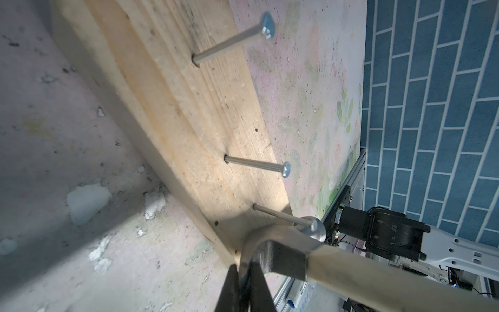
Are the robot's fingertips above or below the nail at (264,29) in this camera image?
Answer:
Below
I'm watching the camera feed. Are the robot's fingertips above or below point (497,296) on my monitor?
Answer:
Above
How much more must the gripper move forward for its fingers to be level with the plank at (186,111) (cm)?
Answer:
3.1
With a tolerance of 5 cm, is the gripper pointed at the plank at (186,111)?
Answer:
No
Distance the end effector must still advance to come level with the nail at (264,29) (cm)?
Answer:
0.9
